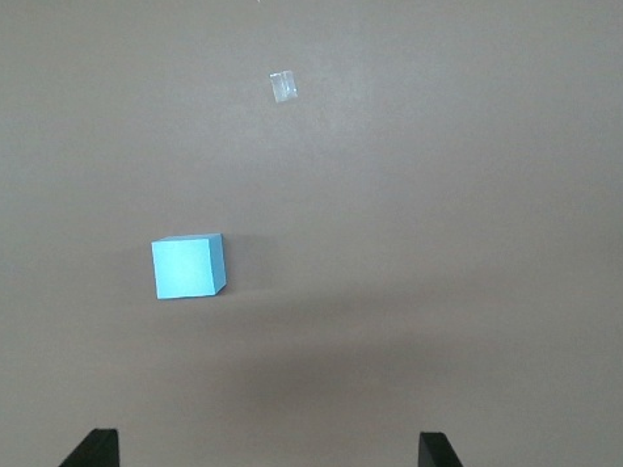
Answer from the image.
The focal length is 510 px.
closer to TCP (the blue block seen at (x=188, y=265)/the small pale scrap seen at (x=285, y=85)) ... The blue block.
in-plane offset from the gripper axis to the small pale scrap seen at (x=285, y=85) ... Left by 0.4 inches / up by 8.0 inches.
